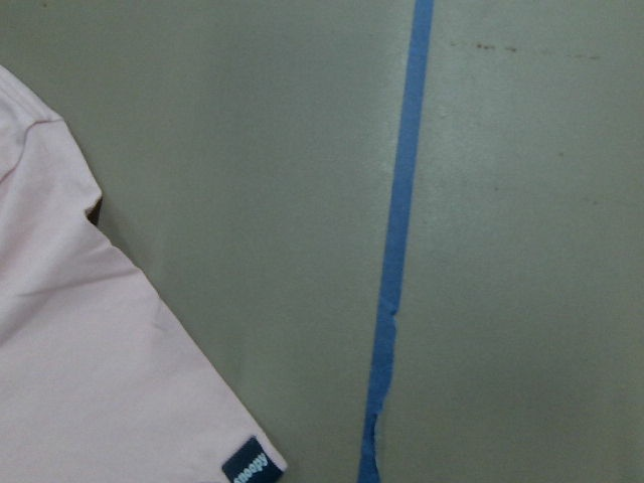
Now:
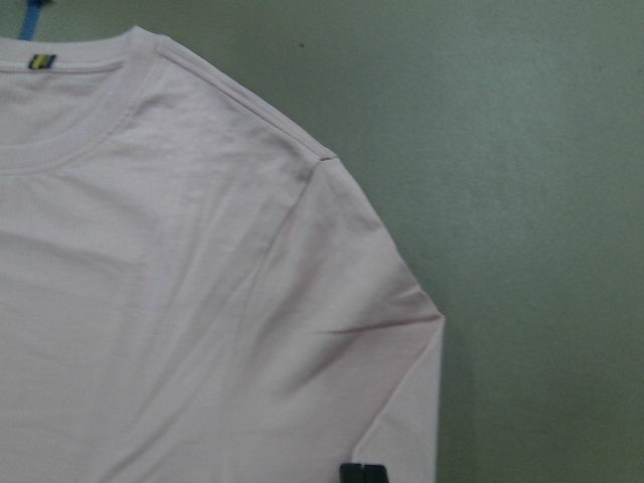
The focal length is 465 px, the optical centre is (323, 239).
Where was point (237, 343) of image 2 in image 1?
out of view
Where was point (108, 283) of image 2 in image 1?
out of view
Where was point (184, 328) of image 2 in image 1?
out of view
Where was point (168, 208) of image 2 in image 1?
out of view
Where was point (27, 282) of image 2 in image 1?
out of view
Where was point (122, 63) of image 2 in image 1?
out of view
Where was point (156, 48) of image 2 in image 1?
out of view
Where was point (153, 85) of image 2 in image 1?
out of view
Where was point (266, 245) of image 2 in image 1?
out of view
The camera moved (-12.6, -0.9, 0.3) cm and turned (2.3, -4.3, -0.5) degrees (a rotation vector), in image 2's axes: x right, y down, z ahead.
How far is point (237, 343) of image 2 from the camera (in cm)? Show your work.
In image 1: out of view, so can't triangulate
Estimated depth ≈ 23.4 cm
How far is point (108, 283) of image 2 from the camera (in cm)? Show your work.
In image 1: out of view, so can't triangulate
Estimated depth ≈ 25.0 cm
